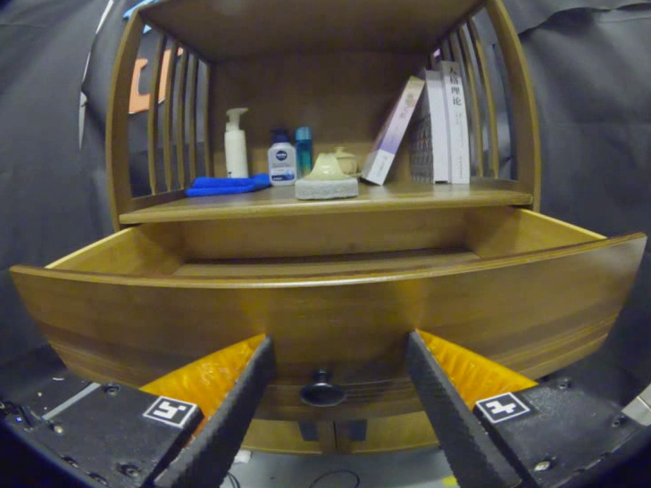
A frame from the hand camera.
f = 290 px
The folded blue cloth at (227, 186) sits 19.3 in from the camera.
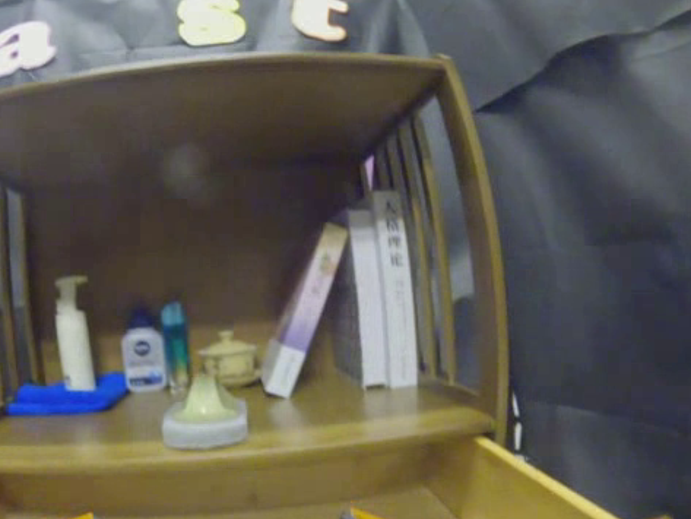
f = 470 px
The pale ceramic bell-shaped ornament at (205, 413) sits 14.0 in from the camera.
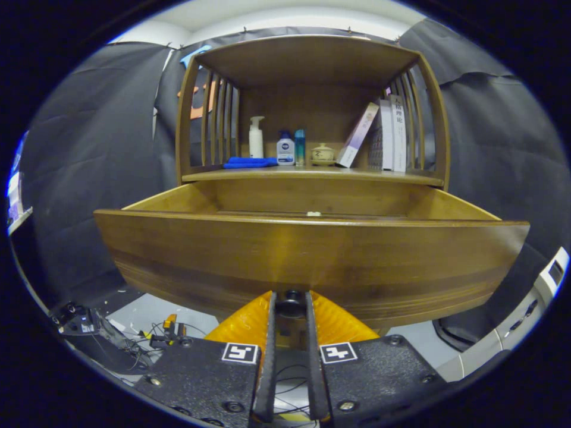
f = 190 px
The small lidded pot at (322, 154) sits 21.9 in from the camera.
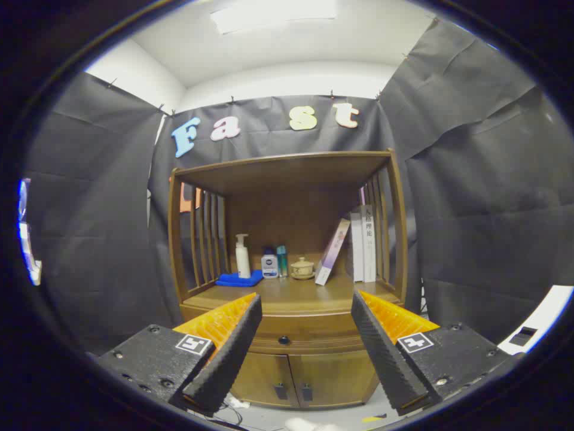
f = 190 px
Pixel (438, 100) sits 21.3 in from the camera.
